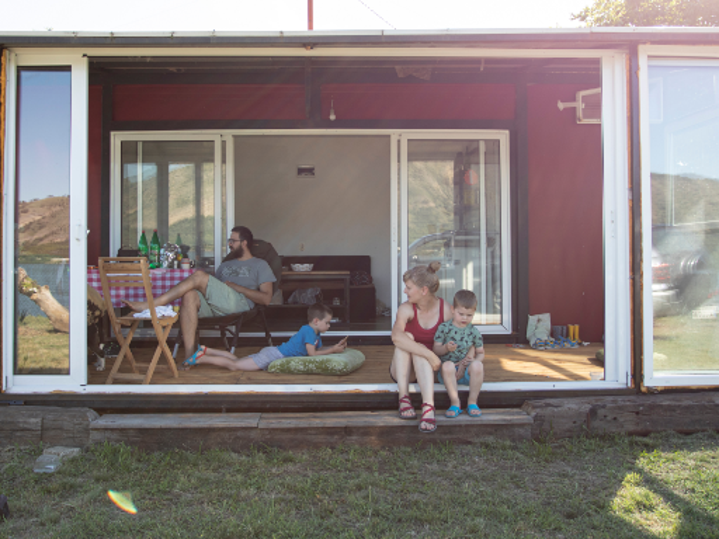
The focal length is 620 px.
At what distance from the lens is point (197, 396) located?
3.75 metres

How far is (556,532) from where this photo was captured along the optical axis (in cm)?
262

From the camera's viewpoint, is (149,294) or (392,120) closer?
(149,294)

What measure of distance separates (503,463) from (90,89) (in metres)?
4.79

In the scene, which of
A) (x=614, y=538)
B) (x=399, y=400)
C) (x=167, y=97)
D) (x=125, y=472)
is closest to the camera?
(x=614, y=538)

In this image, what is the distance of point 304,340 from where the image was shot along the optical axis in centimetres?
463

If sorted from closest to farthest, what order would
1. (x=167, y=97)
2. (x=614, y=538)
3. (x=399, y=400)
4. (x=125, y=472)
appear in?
(x=614, y=538) → (x=125, y=472) → (x=399, y=400) → (x=167, y=97)

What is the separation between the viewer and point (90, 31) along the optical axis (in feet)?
11.1

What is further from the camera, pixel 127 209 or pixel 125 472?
pixel 127 209

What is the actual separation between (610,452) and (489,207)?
2.91 metres

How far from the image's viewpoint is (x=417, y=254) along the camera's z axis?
5.85m

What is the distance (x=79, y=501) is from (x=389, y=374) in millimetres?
2085

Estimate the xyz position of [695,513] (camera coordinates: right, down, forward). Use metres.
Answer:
(1.44, 1.04, 2.81)

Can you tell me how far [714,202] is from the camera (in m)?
3.87

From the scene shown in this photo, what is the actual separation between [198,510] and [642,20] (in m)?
14.9

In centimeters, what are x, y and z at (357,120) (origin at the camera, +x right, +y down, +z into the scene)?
(-3, -139, 570)

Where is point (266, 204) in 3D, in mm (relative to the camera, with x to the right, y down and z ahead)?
(-1469, -1025, 9570)

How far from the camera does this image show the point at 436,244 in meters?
5.90

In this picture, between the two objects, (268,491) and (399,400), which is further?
(399,400)

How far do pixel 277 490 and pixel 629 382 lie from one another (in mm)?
2238

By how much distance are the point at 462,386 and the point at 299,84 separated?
10.6 ft

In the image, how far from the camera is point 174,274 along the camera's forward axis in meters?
4.67

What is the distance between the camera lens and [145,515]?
268cm
